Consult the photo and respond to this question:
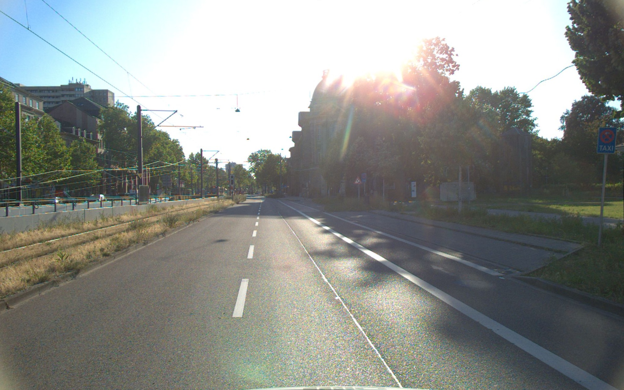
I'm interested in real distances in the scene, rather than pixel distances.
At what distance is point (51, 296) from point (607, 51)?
11.9 metres

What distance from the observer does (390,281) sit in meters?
9.13

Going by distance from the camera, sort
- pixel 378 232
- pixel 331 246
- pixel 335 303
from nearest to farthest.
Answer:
1. pixel 335 303
2. pixel 331 246
3. pixel 378 232

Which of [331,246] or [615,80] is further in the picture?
[331,246]

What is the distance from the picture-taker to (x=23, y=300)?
7250 millimetres

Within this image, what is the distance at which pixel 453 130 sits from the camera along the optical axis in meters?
24.3

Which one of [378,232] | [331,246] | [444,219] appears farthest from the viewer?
[444,219]

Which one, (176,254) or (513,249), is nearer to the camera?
(176,254)

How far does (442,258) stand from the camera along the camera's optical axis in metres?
12.3

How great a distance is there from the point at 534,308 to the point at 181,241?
37.2 ft

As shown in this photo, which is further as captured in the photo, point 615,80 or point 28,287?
point 615,80

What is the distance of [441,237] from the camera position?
1760 cm

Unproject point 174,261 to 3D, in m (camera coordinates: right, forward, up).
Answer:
(-3.13, 11.54, -1.47)

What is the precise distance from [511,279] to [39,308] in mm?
7634

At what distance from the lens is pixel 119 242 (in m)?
13.9

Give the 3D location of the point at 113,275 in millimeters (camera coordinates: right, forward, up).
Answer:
(-3768, 9728, -1471)

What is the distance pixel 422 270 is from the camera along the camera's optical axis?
1043cm

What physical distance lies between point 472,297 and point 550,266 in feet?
7.42

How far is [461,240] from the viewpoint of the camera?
16192 mm

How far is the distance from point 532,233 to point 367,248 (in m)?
5.96

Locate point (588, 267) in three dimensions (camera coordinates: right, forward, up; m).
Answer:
(5.37, 10.40, -1.42)

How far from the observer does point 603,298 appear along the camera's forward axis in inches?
293

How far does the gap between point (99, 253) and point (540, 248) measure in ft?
35.7
